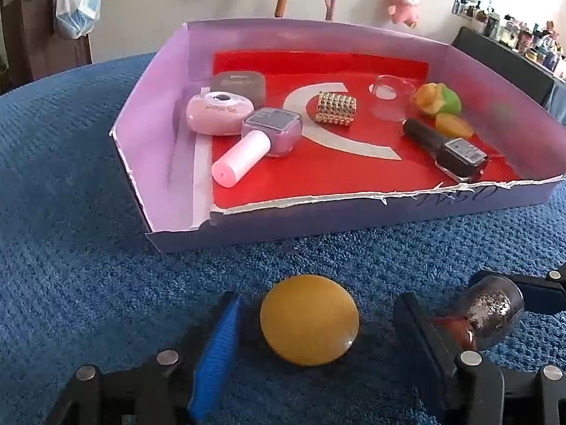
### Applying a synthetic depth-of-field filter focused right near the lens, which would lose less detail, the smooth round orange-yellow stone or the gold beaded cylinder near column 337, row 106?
the smooth round orange-yellow stone

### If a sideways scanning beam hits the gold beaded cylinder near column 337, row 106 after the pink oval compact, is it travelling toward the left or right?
right

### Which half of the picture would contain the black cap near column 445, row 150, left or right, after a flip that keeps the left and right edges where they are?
right

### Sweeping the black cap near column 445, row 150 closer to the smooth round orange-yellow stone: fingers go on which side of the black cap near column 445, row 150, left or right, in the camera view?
right

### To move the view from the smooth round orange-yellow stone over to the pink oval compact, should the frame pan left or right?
left

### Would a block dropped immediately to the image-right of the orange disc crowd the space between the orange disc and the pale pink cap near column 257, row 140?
no

